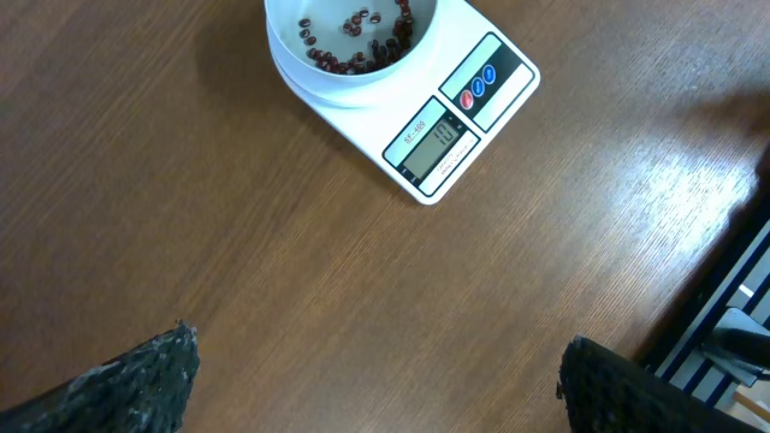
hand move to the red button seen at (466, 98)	0.068 meters right; 0.018 meters up; 0.268 meters forward
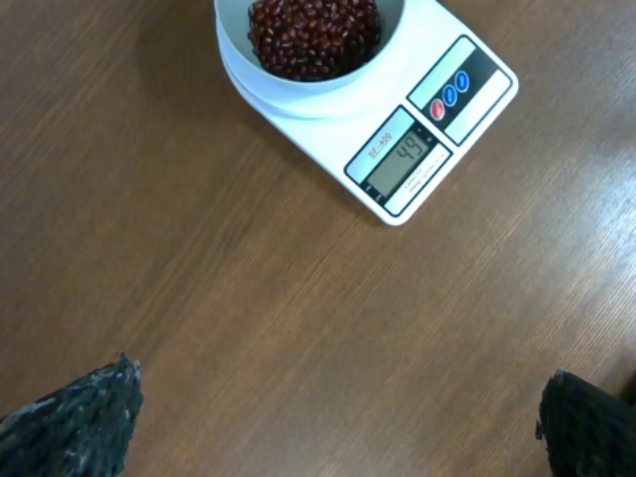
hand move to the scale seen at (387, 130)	0.030 meters right; 0.003 meters up; 0.259 meters forward
